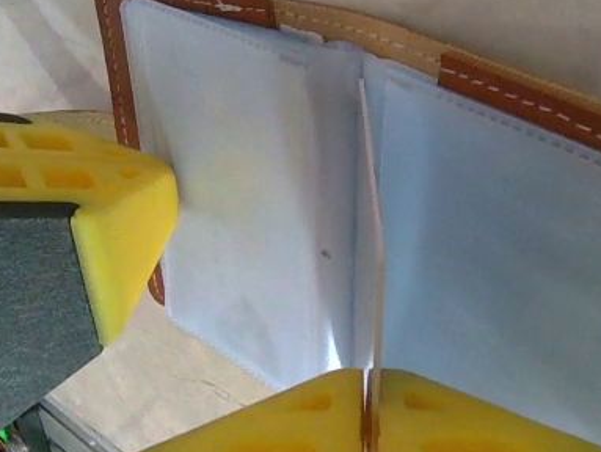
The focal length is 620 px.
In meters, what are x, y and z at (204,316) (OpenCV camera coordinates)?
(-0.026, 0.025, 0.177)

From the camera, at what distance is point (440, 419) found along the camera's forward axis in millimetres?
74

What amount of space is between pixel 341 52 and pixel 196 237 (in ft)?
0.238

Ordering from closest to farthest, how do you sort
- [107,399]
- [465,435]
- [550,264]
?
[465,435] → [550,264] → [107,399]

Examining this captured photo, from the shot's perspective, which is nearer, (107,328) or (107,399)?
(107,328)

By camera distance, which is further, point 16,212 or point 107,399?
point 107,399

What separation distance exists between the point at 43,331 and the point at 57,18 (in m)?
0.095

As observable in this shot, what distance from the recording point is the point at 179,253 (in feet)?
0.565

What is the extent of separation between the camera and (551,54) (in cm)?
9.1

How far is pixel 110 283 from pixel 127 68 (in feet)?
0.184

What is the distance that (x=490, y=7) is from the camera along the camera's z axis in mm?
94

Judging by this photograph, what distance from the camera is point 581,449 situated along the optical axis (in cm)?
6.5

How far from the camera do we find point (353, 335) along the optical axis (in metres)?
0.137

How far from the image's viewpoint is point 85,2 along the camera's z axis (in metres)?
0.165

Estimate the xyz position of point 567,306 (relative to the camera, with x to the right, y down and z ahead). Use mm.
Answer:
(43, 13, 98)

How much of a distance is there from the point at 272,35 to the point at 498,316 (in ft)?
0.220

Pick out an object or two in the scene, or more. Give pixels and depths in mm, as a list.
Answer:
- thin credit card (366,214): 116 mm

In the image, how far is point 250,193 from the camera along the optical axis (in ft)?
0.455
